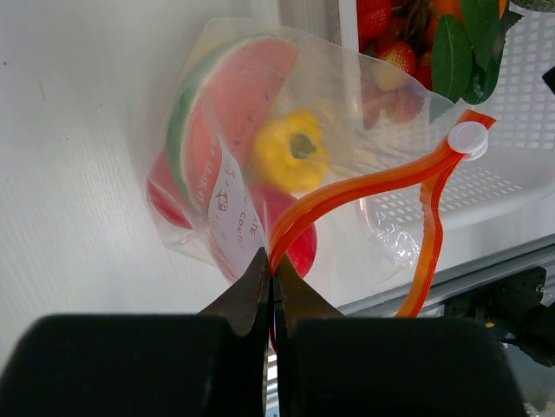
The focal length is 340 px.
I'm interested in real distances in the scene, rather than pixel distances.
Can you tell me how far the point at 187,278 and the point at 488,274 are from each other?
17.97 inches

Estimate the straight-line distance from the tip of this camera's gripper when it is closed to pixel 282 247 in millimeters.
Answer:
23

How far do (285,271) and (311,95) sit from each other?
217 mm

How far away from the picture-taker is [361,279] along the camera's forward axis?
0.457 m

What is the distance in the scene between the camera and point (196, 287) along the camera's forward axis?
1.276ft

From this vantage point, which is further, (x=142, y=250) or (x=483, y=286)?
(x=483, y=286)

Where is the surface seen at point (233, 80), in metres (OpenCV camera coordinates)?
(-0.033, -0.095, 0.243)

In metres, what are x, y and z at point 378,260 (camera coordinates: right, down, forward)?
(0.135, 0.065, 0.457)

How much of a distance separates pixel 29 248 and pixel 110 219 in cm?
7.8

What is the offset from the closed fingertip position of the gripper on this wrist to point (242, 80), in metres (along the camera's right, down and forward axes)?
(-0.025, -0.115, 0.097)

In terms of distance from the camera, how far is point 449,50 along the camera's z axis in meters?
0.264

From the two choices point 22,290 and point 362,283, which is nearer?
point 22,290

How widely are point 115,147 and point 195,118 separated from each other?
137 millimetres

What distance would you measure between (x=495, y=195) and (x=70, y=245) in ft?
1.461

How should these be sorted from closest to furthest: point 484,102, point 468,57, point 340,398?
point 340,398, point 468,57, point 484,102

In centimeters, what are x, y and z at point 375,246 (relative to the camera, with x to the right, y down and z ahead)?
(12.8, 4.6, 44.8)

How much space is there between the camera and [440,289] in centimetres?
50.8

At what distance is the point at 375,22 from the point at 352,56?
0.145ft

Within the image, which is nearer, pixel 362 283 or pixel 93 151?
pixel 93 151

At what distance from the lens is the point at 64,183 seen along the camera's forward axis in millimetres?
317

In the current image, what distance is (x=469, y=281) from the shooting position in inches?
20.39

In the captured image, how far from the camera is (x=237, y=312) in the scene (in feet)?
0.263

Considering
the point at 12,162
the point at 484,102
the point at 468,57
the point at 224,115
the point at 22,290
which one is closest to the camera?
the point at 224,115

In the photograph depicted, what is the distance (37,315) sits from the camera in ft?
1.133

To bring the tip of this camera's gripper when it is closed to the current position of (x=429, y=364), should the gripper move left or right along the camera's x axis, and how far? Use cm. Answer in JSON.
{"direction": "right", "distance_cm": 1.6}

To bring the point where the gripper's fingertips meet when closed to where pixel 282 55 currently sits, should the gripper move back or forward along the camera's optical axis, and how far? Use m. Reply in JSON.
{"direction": "forward", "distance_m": 0.104}

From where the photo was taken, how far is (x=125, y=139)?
0.322m
